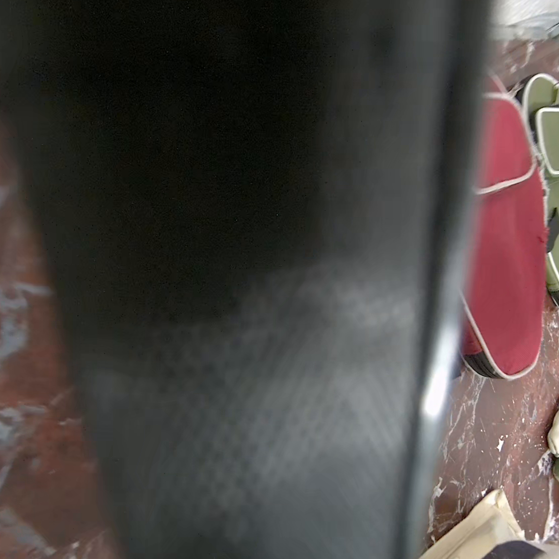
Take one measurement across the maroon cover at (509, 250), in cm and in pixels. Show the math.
Physical span ≈ 24.1 cm
Endpoints: (498, 377), (521, 113)
Span in pixels = √((521 − 498)² + (377 − 113)²) = 265 px
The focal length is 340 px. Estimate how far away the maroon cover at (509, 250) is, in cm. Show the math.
Distance from the camera = focal length × physical span / span in pixels = 340 × 24.1 / 265 = 30.9 cm
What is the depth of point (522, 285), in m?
0.316
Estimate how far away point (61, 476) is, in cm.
16.1
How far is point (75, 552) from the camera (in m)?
0.161
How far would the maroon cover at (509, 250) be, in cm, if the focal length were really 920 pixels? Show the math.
Distance from the camera = focal length × physical span / span in pixels = 920 × 24.1 / 265 = 83.7 cm
